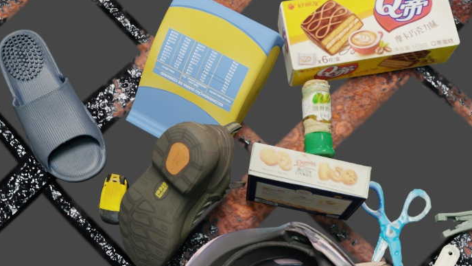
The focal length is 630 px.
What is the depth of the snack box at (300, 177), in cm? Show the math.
Endpoints: (248, 169), (368, 194)
Physical size ≈ 15.7 cm
Size in pixels = √((368 − 248)² + (194 − 169)²) = 123 px
Distance = focal length × physical size ÷ size in pixels = 630 × 15.7 ÷ 123 = 80.4 cm
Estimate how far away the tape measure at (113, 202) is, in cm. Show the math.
Endpoints: (118, 174), (106, 222)
Physical size ≈ 6.8 cm
Size in pixels = √((118 − 106)² + (222 − 174)²) = 49 px
Distance = focal length × physical size ÷ size in pixels = 630 × 6.8 ÷ 49 = 87.4 cm
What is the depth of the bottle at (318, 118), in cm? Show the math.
Endpoints: (315, 79), (320, 156)
Physical size ≈ 10.7 cm
Size in pixels = √((320 − 315)² + (156 − 79)²) = 77 px
Distance = focal length × physical size ÷ size in pixels = 630 × 10.7 ÷ 77 = 87.5 cm
